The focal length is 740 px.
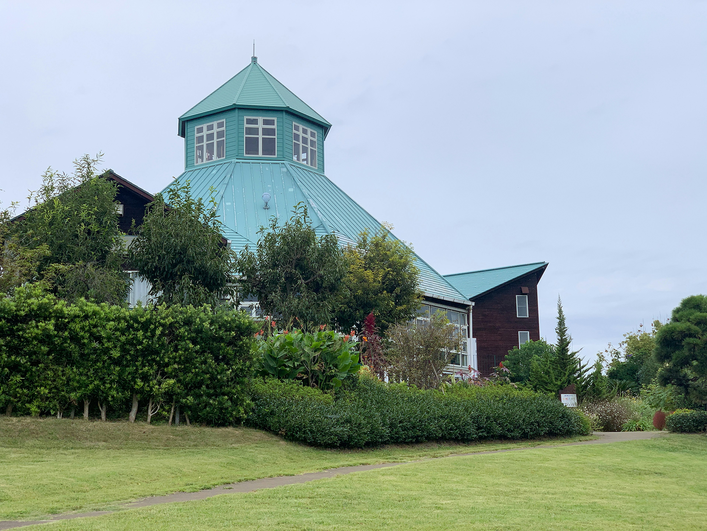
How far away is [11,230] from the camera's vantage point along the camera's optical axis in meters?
18.2

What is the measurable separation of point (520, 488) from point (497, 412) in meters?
7.23

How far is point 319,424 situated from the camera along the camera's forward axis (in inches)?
564

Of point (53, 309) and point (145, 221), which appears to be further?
point (145, 221)

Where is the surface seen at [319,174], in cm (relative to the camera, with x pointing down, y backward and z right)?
(-452, -3706, -171)

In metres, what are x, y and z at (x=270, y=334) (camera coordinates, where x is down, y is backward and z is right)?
(1.72, -18.42, -2.07)

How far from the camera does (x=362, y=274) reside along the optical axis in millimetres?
26406

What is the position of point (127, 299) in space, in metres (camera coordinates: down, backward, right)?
(1.00, -21.75, -6.61)

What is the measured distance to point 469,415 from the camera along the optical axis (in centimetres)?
1720

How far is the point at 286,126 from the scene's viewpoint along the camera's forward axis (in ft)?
119

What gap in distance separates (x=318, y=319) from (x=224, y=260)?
3819mm

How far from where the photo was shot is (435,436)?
16.1 metres

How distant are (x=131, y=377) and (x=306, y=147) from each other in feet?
82.3

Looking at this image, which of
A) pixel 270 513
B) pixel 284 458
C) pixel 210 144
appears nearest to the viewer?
pixel 270 513

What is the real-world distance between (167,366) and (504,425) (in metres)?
8.20

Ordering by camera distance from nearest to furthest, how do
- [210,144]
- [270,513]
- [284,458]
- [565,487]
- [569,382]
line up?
1. [270,513]
2. [565,487]
3. [284,458]
4. [569,382]
5. [210,144]

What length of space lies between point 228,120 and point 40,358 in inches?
976

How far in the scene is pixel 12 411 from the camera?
13469mm

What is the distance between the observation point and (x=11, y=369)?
13.2 meters

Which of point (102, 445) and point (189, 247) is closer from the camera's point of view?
point (102, 445)

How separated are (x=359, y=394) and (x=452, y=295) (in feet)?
59.2

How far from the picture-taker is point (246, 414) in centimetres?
1484

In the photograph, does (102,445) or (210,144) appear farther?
(210,144)
